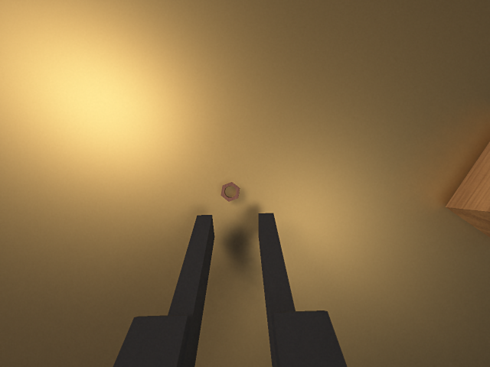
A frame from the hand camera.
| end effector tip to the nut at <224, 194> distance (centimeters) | 2.4 |
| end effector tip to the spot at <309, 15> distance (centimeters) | 16.7 |
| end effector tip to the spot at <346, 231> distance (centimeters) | 8.6 |
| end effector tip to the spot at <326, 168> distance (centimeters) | 8.1 |
